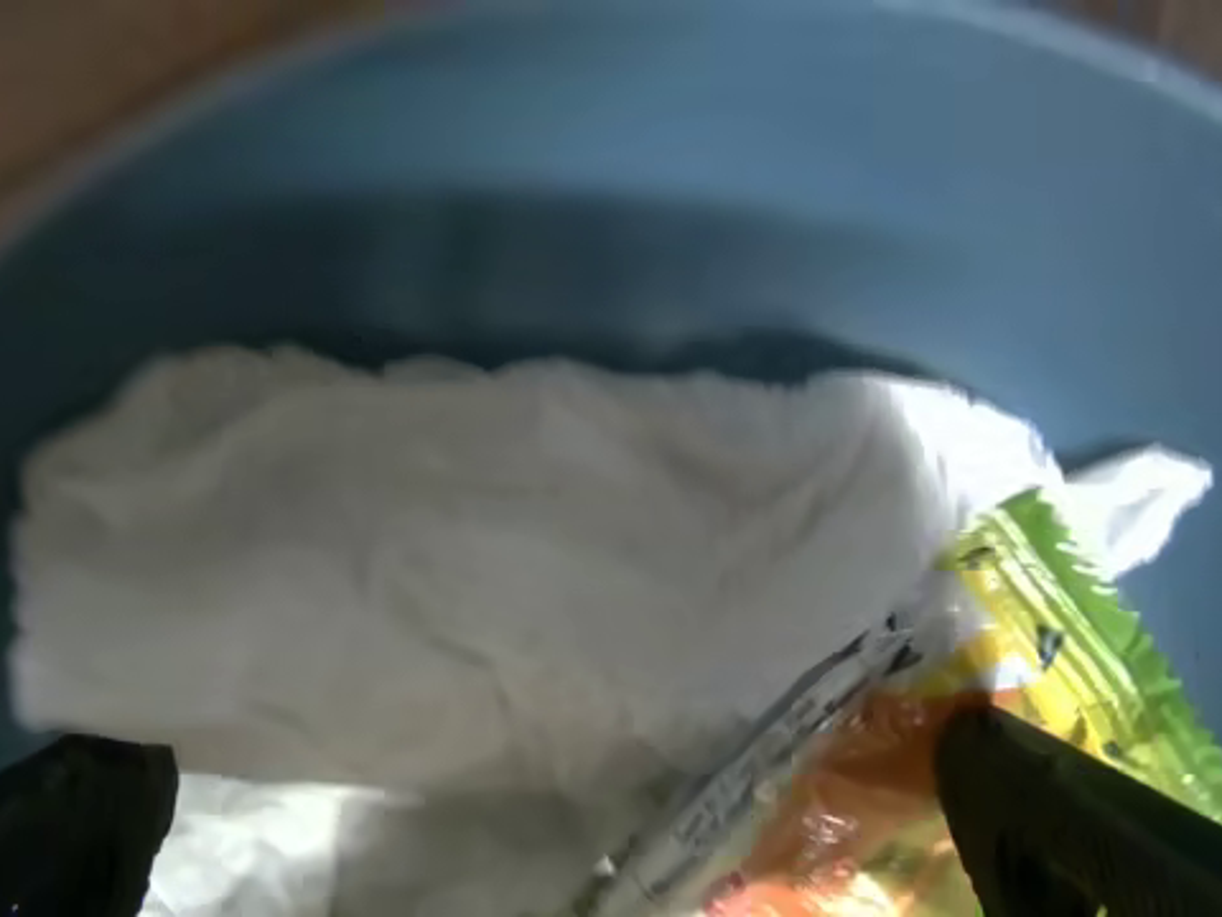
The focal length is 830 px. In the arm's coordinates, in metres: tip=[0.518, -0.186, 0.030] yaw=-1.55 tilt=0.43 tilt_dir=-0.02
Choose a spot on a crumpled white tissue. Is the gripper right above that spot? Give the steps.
Crumpled white tissue: pixel (472, 561)
Going straight down, the gripper lands at: (545, 732)
Offset right in the image ≈ -0.009 m
Offset up in the image ≈ 0.021 m
Image right, in the arm's axes = (cos(yaw), sin(yaw)) = (cos(-1.55), sin(-1.55)) = (0.021, -1.000)
Image up, in the arm's axes = (-sin(yaw), cos(yaw)) = (1.000, 0.021)
Move = offset right × image right + offset up × image up = -0.009 × (0.021, -1.000) + 0.021 × (1.000, 0.021) = (0.021, 0.009) m
Goal = tip + move = (0.518, -0.186) + (0.021, 0.009) = (0.539, -0.177) m
Distance to move = √(0.021² + 0.009²) = 0.023 m
Lined up (within 0.02 m)? 0.023 ≥ 0.02, so no
